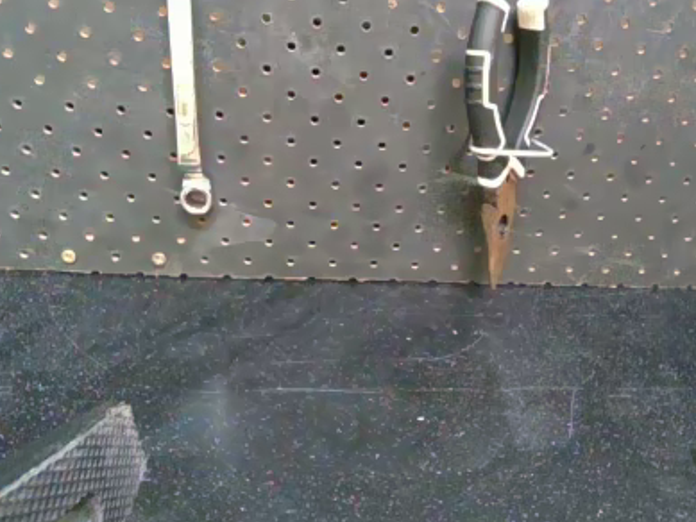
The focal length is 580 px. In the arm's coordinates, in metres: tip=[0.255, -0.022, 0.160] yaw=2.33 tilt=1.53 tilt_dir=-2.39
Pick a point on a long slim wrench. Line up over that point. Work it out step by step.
Long slim wrench: at (195, 199)
Going straight down, the gripper lands: below the image
Error right in the image ≈ -0.126 m
Error up in the image ≈ 0.224 m
Image right, in the arm's axes = (cos(yaw), sin(yaw)) = (cos(2.33), sin(2.33)) = (-0.688, 0.725)
Image up, in the arm's axes = (-sin(yaw), cos(yaw)) = (-0.725, -0.688)
Move = error right × image right + error up × image up = -0.126 × (-0.688, 0.725) + 0.224 × (-0.725, -0.688) = (-0.076, -0.245) m
New position = tip + move = (0.255, -0.022) + (-0.076, -0.245) = (0.179, -0.267) m
Distance to move = √((-0.076)² + (-0.245)²) = 0.257 m
Lined up before moving (within 0.02 m)? 0.257 ≥ 0.02, so no
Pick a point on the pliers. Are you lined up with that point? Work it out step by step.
Pliers: at (510, 115)
Going straight down, the gripper lands: below the image
Error right in the image ≈ 0.048 m
Error up in the image ≈ 0.255 m
Image right, in the arm's axes = (cos(yaw), sin(yaw)) = (cos(2.33), sin(2.33)) = (-0.688, 0.725)
Image up, in the arm's axes = (-sin(yaw), cos(yaw)) = (-0.725, -0.688)
Move = error right × image right + error up × image up = 0.048 × (-0.688, 0.725) + 0.255 × (-0.725, -0.688) = (-0.218, -0.141) m
New position = tip + move = (0.255, -0.022) + (-0.218, -0.141) = (0.037, -0.163) m
Distance to move = √((-0.218)² + (-0.141)²) = 0.260 m
Lined up (within 0.02 m)? 0.260 ≥ 0.02, so no
